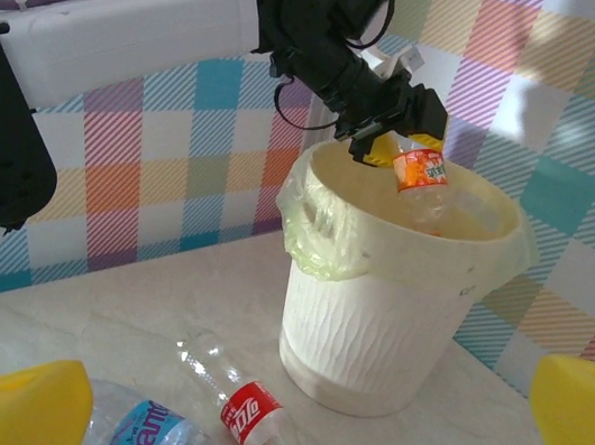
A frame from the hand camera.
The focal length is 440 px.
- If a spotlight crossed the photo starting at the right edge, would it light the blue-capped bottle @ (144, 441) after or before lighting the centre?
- after
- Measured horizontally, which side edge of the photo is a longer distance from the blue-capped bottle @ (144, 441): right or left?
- right
